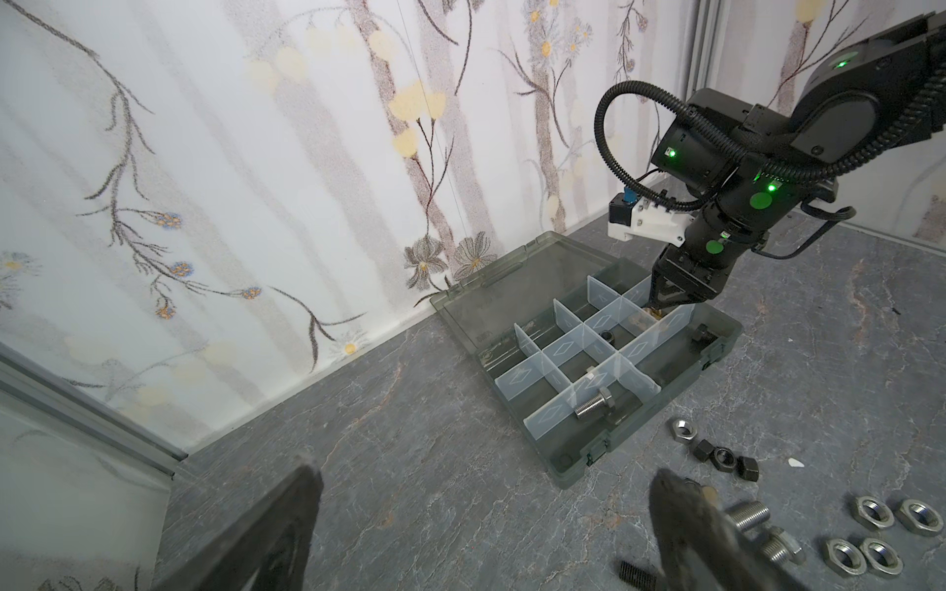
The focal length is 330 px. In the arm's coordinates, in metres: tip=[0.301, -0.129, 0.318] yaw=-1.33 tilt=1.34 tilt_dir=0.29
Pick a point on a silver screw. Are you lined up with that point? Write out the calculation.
Silver screw: pixel (594, 405)
Spot straight below the gripper: below the image
Offset right in the image ≈ 0.084 m
Offset up in the image ≈ 0.190 m
Image right, in the arm's axes = (cos(yaw), sin(yaw)) = (cos(-1.33), sin(-1.33)) = (0.238, -0.971)
Image up, in the arm's axes = (-sin(yaw), cos(yaw)) = (0.971, 0.238)
Move = offset right * image right + offset up * image up = 0.084 * (0.238, -0.971) + 0.190 * (0.971, 0.238) = (0.204, -0.036) m
Goal = tip + move = (0.301, -0.129) + (0.204, -0.036) = (0.505, -0.165) m
Distance to move = sqrt(0.204^2 + (-0.036)^2) = 0.207 m
Lined up (within 0.02 m)? 0.207 >= 0.02, so no
